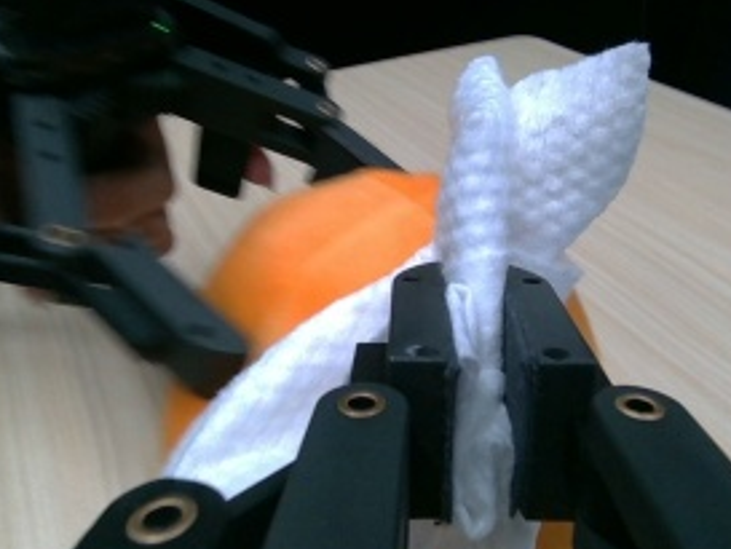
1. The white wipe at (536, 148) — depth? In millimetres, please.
109 millimetres
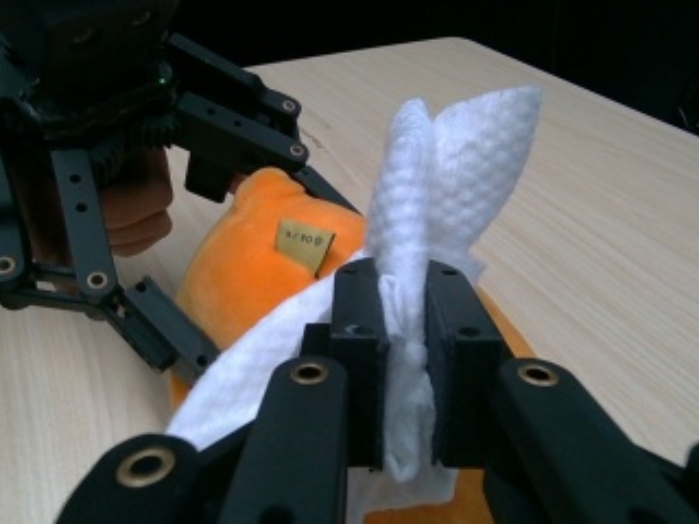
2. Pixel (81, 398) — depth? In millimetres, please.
211 millimetres
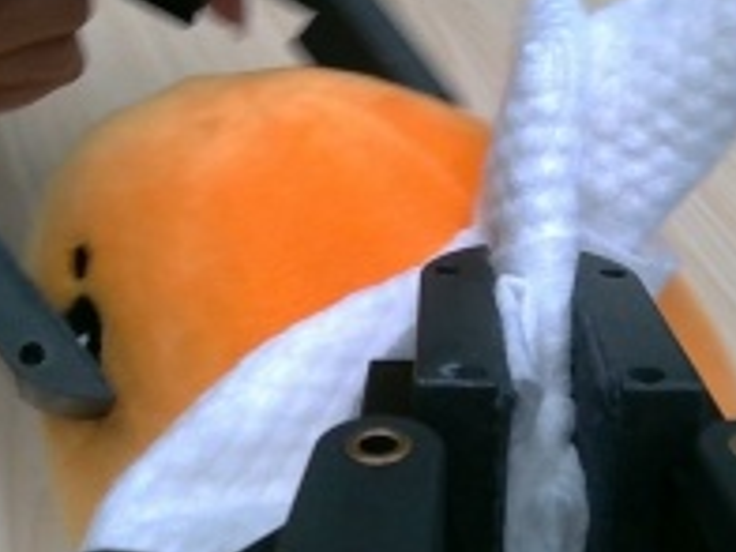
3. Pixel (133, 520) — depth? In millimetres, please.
84 millimetres
